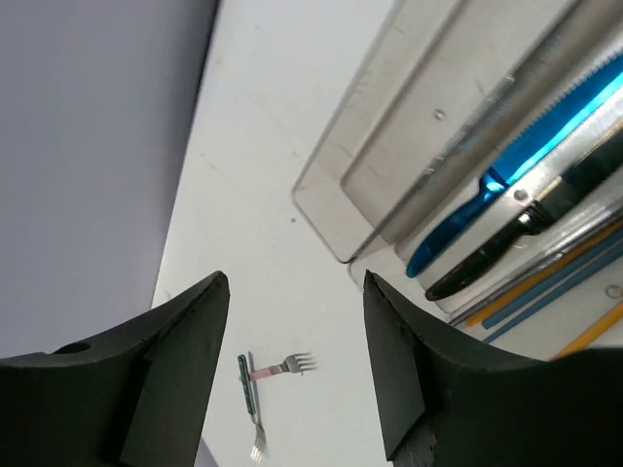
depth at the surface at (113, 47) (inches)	15.9
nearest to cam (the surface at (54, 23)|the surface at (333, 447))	surface at (54, 23)
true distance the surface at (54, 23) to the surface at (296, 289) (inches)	14.2
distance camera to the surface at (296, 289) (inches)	18.0
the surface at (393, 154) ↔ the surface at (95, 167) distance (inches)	16.2
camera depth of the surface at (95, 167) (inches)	20.1
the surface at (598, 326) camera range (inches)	9.2
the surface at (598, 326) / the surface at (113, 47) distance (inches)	19.6
